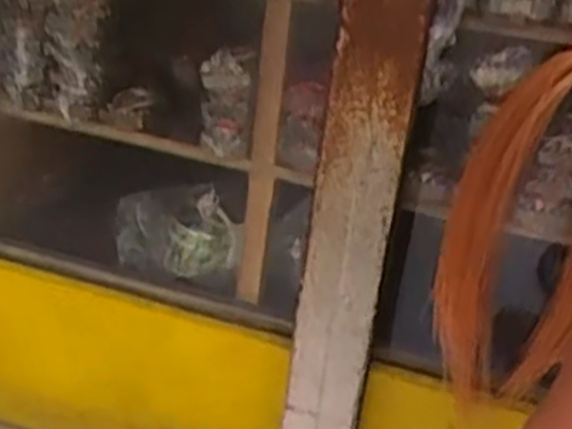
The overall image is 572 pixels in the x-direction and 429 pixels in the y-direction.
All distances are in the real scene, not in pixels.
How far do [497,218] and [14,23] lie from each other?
0.693m

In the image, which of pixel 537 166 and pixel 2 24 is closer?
pixel 537 166

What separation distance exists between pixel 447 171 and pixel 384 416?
34.5 centimetres

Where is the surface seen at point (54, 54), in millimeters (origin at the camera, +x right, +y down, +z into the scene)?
(-316, -219, 1287)

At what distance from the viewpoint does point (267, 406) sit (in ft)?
4.661

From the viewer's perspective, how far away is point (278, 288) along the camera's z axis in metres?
1.357

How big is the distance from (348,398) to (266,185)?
29.2cm

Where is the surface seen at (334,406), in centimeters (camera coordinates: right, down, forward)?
(6.3, 24.9, 121.9)

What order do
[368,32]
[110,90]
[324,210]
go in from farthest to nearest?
[110,90]
[324,210]
[368,32]

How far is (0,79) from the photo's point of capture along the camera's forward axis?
131.6 centimetres

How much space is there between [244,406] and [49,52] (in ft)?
1.949

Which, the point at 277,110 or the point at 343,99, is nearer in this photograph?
the point at 343,99

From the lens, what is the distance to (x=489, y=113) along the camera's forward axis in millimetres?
1087

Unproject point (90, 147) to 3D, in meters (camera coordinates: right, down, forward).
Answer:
(-0.276, -0.095, 1.328)

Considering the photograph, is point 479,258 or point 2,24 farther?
point 2,24

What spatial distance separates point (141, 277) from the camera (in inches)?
54.07

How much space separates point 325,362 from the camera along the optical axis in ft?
3.883

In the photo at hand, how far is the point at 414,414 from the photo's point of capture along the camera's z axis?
126.7 centimetres

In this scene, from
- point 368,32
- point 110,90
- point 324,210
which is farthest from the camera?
point 110,90

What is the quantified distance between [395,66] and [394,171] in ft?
0.416

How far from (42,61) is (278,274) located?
1.455 feet

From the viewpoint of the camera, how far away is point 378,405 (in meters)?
1.254

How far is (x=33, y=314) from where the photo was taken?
4.743 ft
